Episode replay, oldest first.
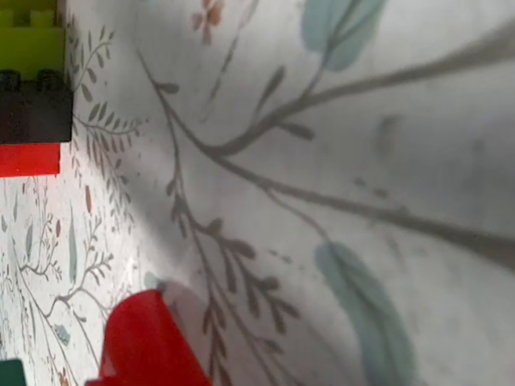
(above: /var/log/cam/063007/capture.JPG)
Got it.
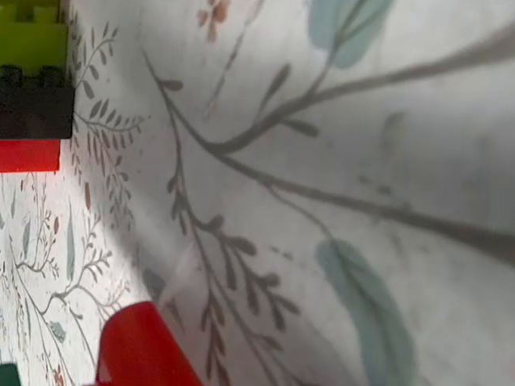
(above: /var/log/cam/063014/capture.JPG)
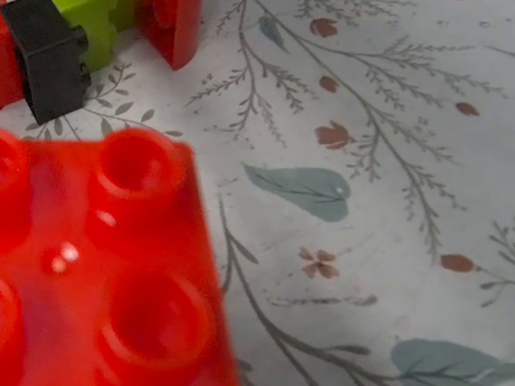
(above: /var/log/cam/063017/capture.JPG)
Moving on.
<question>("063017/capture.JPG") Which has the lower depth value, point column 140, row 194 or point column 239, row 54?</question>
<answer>Point column 140, row 194 is closest.</answer>
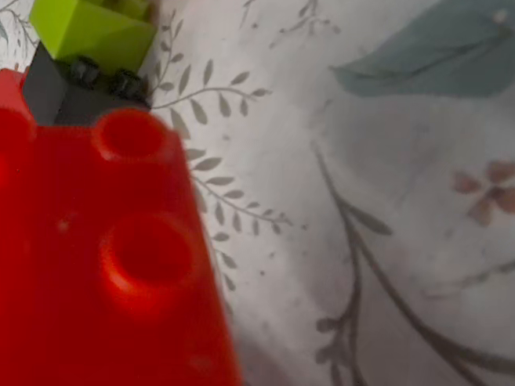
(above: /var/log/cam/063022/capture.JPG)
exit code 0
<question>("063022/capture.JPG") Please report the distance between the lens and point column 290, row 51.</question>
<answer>Point column 290, row 51 sits about 13.9 cm away.</answer>
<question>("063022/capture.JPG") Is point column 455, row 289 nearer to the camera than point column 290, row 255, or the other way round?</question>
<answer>It looks like point column 455, row 289 is nearer.</answer>
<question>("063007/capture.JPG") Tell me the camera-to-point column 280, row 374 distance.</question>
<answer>Around 9.3 cm.</answer>
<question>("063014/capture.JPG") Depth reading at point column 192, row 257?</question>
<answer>Roughly 11.5 cm.</answer>
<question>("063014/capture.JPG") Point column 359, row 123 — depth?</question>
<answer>Approximately 7.8 cm.</answer>
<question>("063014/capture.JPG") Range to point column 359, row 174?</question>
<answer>Its depth is about 7.9 cm.</answer>
